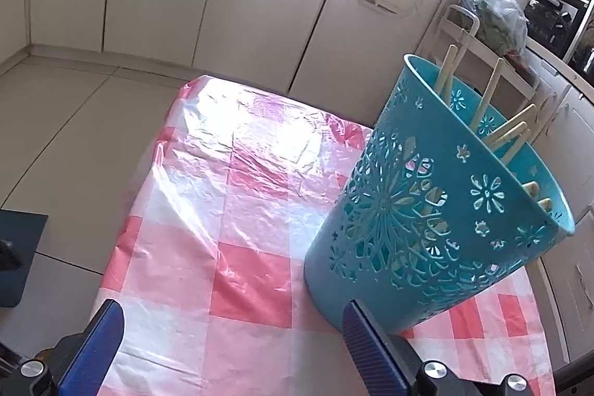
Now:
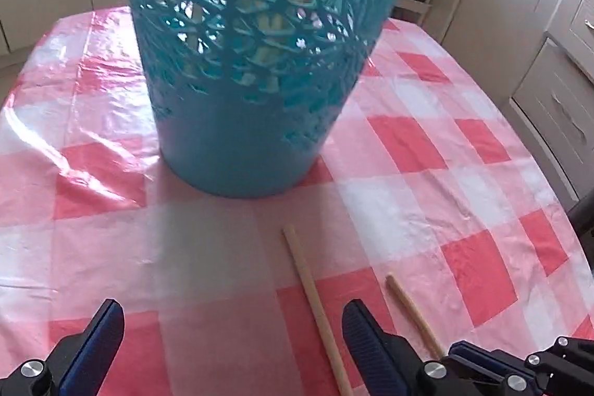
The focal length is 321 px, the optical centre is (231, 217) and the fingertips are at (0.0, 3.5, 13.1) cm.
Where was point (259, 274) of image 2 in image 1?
out of view
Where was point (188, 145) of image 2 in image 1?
[346, 298]
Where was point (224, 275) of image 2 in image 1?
out of view
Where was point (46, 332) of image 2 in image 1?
out of view
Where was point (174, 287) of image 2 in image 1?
out of view
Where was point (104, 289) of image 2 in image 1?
[250, 390]
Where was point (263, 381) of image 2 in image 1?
out of view
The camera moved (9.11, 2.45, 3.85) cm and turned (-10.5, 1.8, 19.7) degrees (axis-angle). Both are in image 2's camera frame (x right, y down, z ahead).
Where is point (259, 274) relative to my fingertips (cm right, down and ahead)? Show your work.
Match in image 1: out of view, so can't triangulate
Depth ~ 14.8 cm
Right of the camera = (x - centre x) * depth / focal length = (259 - 231) * 14.8 / 321 = 1.3 cm
Down from the camera = (y - centre y) * depth / focal length = (274 - 217) * 14.8 / 321 = 2.6 cm
Offset = (right, down, depth) - fingertips = (1.3, 2.6, 14.8) - (0.0, 3.5, 13.1) = (1.3, -0.9, 1.7) cm
Would closing now pinch that exact spot? no
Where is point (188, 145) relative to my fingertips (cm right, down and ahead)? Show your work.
Match in image 1: (346, 298)
Lens distortion: too large to triangulate
Depth ~ 14.9 cm
Right of the camera = (x - centre x) * depth / focal length = (188 - 231) * 14.9 / 321 = -2.0 cm
Down from the camera = (y - centre y) * depth / focal length = (145 - 217) * 14.9 / 321 = -3.3 cm
Offset = (right, down, depth) - fingertips = (-2.0, -3.3, 14.9) - (0.0, 3.5, 13.1) = (-2.0, -6.8, 1.8) cm
Would closing now pinch that exact spot? no
